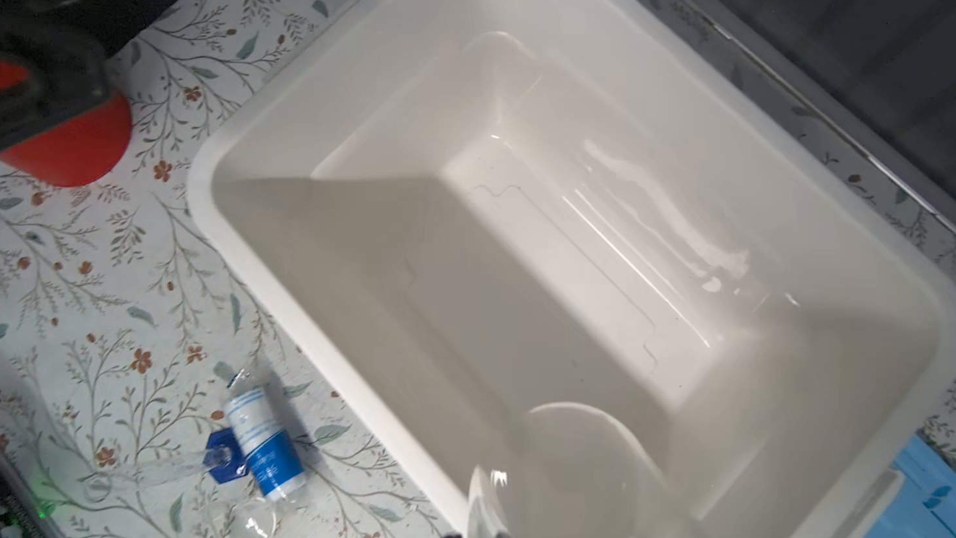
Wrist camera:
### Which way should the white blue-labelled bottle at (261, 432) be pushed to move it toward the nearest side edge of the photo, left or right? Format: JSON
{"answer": "left"}

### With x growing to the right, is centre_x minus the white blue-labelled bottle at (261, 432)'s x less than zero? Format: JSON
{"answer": "no"}

